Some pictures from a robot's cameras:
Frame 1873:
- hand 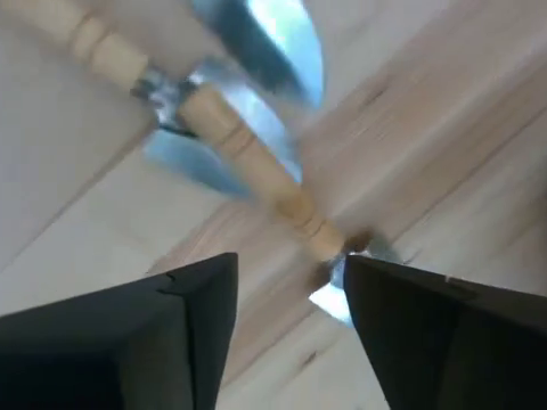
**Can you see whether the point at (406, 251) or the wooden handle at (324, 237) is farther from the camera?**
My answer is the point at (406, 251).

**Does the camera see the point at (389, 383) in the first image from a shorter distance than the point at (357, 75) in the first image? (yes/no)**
Yes.

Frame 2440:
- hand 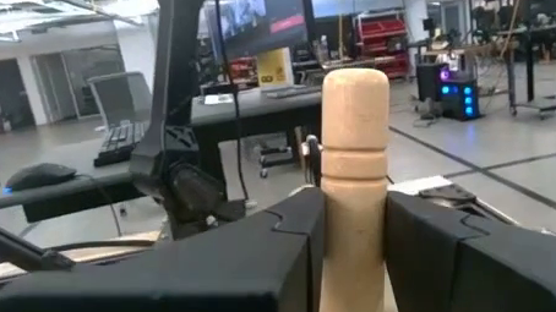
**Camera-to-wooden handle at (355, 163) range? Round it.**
I'd estimate 9 cm.

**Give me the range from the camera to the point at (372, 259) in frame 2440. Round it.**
It's roughly 10 cm from the lens.

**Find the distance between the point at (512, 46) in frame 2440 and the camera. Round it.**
About 435 cm.

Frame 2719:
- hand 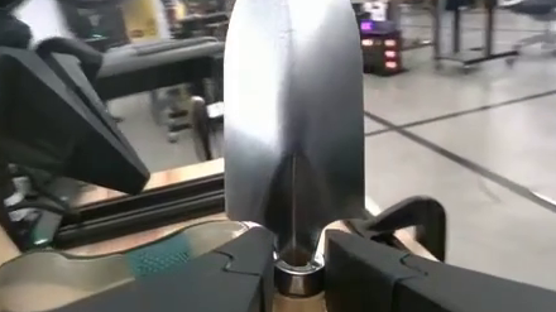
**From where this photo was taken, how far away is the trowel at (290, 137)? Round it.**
The trowel at (290, 137) sits about 9 cm away.

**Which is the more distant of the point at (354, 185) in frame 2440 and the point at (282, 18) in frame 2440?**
The point at (282, 18) in frame 2440 lies farther out.

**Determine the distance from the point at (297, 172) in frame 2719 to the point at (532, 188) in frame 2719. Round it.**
About 241 cm, straight-line.

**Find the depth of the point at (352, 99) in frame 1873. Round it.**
Somewhere near 17 cm.

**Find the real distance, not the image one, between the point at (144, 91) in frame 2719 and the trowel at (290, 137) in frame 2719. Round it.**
79 cm or so.

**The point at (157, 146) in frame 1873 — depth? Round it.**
15 cm.

